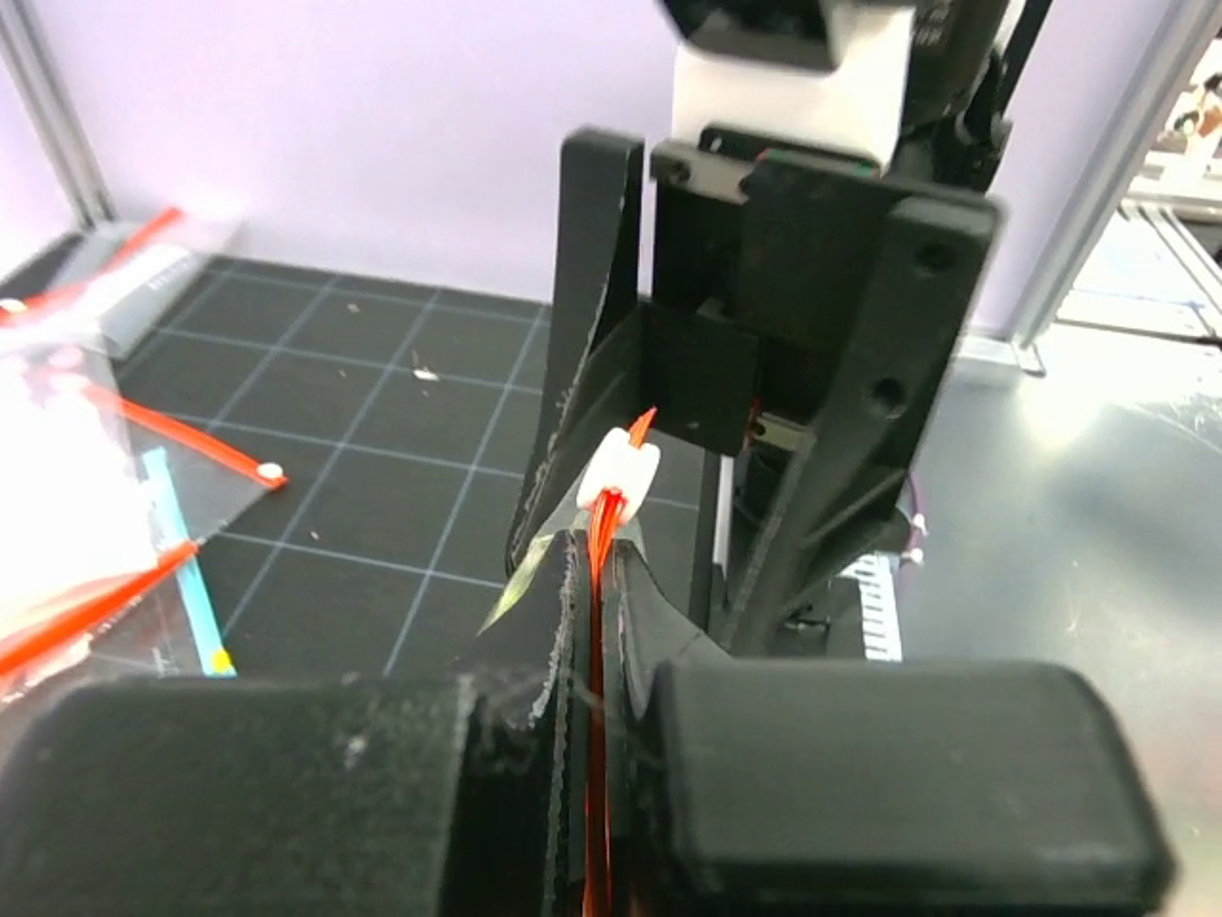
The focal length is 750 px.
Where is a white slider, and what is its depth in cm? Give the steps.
Position in the image: (625, 469)
Edge pixels: (590, 462), (646, 491)
Apparent size = √((646 − 590)² + (491 − 462)²) = 63 px
Physical size ≈ 1.1 cm
Depth = focal length × physical size ÷ apparent size = 750 × 1.1 ÷ 63 = 13.1 cm
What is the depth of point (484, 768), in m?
0.038
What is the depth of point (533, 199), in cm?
75.7
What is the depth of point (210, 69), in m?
0.714
